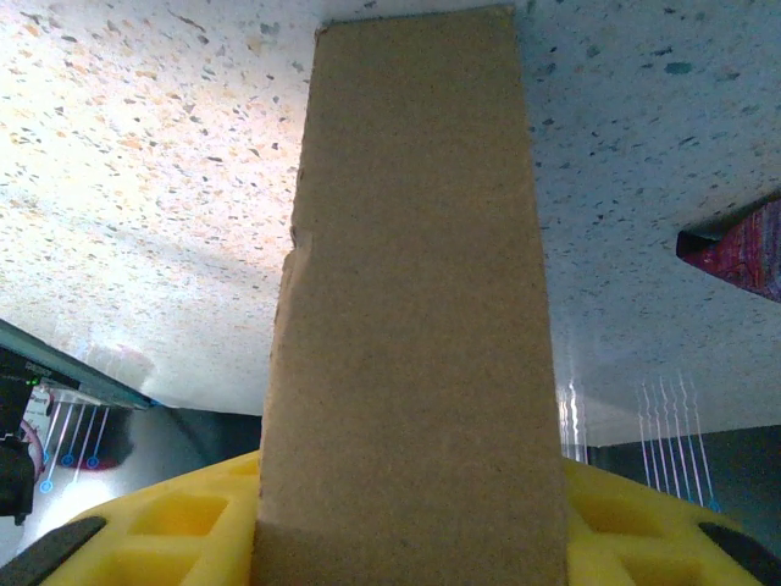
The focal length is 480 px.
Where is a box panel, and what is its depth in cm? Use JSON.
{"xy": [409, 304], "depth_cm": 7.1}
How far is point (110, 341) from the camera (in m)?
0.363
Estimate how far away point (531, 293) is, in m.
0.069
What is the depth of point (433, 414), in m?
0.065
